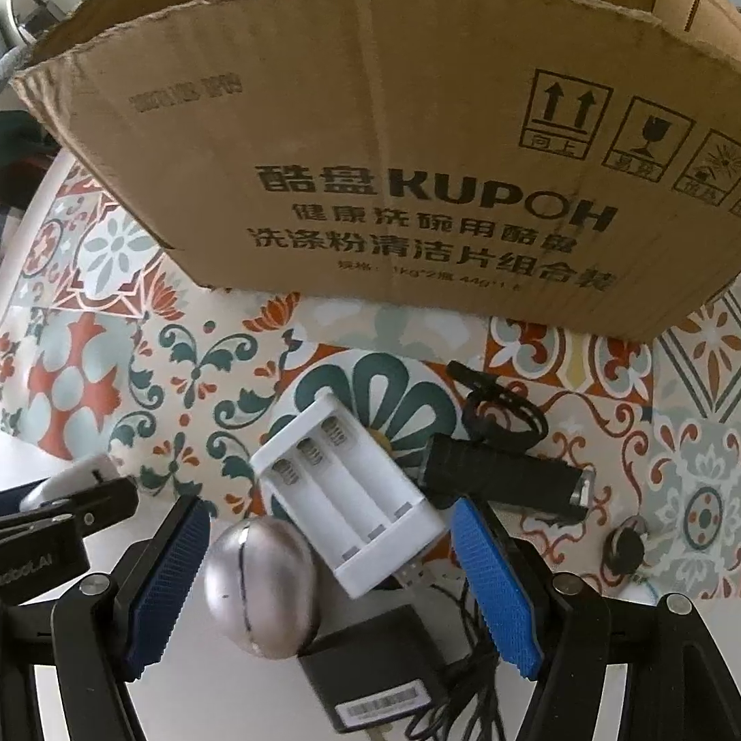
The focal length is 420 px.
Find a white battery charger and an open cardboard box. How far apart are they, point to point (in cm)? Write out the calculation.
White battery charger: pixel (345, 489), depth ≈ 16.9 cm
Open cardboard box: pixel (392, 148), depth ≈ 9.2 cm
Gap across the image ≈ 10.1 cm
Depth gap = 16.9 − 9.2 = 7.7 cm
Total distance = √(gap across the image² + depth gap²) = √(10.1² + 7.7²) = 12.7 cm
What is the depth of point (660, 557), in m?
0.144
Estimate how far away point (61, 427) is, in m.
0.218
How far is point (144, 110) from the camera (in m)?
0.085
